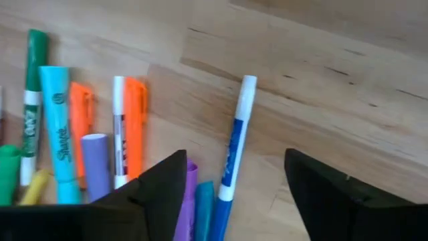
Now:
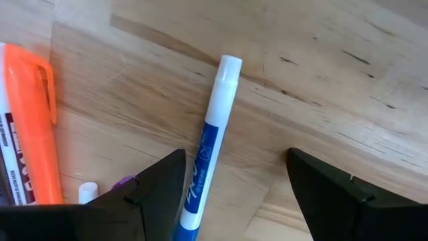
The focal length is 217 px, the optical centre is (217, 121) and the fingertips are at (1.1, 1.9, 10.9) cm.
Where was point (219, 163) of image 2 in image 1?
[245, 149]
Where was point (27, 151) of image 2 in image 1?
[127, 139]
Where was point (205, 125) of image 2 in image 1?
[235, 120]
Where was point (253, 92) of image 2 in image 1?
[267, 98]
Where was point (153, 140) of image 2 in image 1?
[200, 133]
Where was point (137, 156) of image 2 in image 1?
[189, 144]
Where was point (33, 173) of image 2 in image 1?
[128, 153]
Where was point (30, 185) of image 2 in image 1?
[125, 162]
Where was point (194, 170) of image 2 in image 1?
[228, 152]
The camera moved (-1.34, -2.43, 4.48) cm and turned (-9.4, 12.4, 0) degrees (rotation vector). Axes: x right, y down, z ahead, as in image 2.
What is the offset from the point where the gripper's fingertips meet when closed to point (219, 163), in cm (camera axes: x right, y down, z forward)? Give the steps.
In image 1: (245, 149)
Lens distortion: small
With the camera's turn undone = (245, 149) rotated by (9.4, -12.4, 0) degrees = (198, 113)
Shift in y = 113 - 163 = -50 px
Pixels from centre = 113 - 121 = -8 px
Depth = (focal length · move down - pixels from centre · move ahead) / shift = (217 · (-2.43) - (-8) · 4.48) / (-50) = (-527.31 - (-35.84)) / (-50) = -491.47 / (-50) = 9.8 cm
Right of the camera = (x - centre x) · depth / focal length = (219 - 217) · 9.8 / 217 = 0.1 cm
Down from the camera = (y - centre y) · depth / focal length = (163 - 121) · 9.8 / 217 = 1.9 cm
Offset = (right, down, depth) - fingertips = (0.1, 1.9, 9.8) - (1.1, 1.9, 10.9) = (-1.0, 0.0, -1.1) cm
Between the fingers? yes
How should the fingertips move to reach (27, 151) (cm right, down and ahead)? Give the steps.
In image 1: (127, 139)
Lens distortion: small
With the camera's turn undone = (127, 139) rotated by (9.4, -12.4, 0) degrees = (65, 103)
Shift in y = 103 - 151 = -48 px
Pixels from centre = 103 - 121 = -18 px
Depth = (focal length · move down - pixels from centre · move ahead) / shift = (217 · (-2.43) - (-18) · 4.48) / (-48) = (-527.31 - (-80.64)) / (-48) = -446.67 / (-48) = 9.3 cm
Right of the camera ≈ -8.3 cm
Down from the camera ≈ 1.3 cm
Offset = (right, down, depth) - fingertips = (-8.3, 1.3, 9.3) - (1.1, 1.9, 10.9) = (-9.4, -0.6, -1.6) cm
Between the fingers? no
